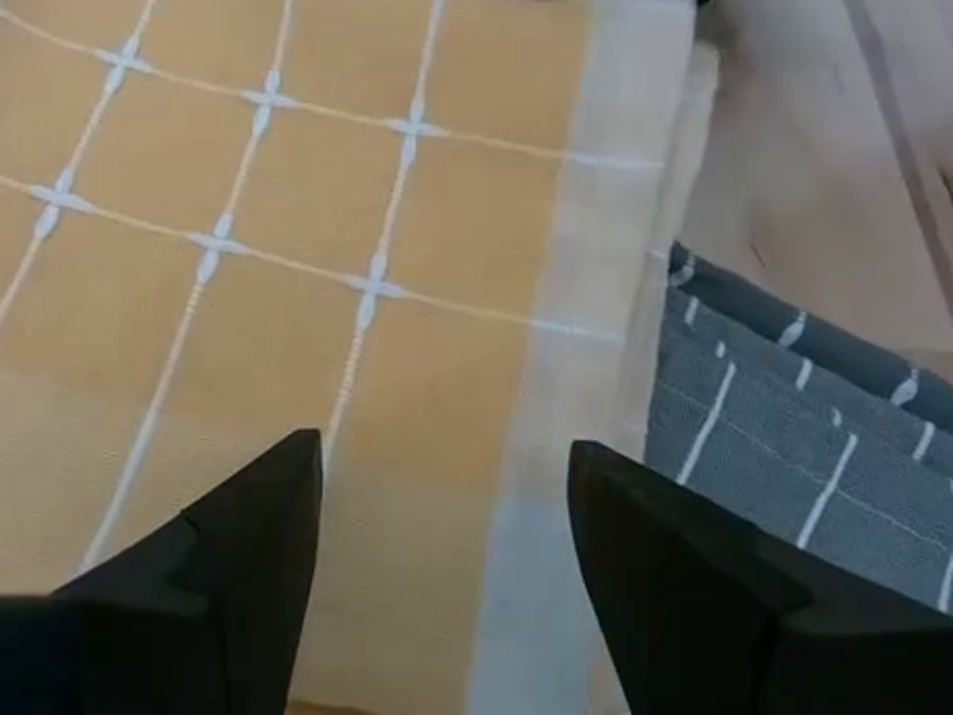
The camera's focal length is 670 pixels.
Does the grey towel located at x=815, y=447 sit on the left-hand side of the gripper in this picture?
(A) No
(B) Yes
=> A
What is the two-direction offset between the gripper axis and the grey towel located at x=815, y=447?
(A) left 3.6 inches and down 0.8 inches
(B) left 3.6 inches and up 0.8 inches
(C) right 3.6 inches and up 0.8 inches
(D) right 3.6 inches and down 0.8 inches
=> D
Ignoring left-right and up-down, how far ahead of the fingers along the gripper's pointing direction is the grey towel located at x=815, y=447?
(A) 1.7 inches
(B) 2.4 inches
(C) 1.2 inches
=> A
